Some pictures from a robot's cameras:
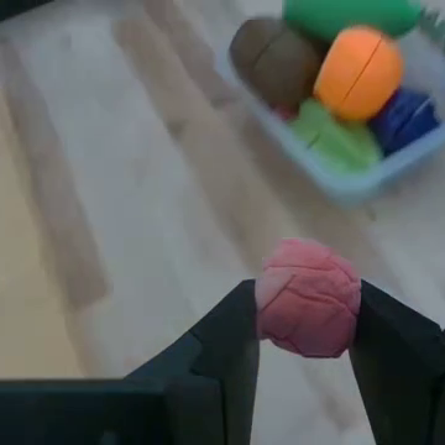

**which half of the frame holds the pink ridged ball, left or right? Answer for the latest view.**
right

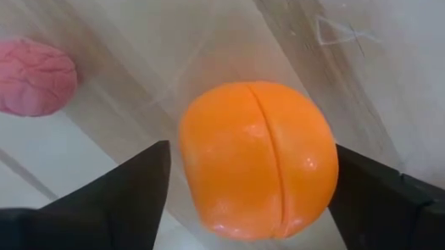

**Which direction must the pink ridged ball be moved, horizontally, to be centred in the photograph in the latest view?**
right

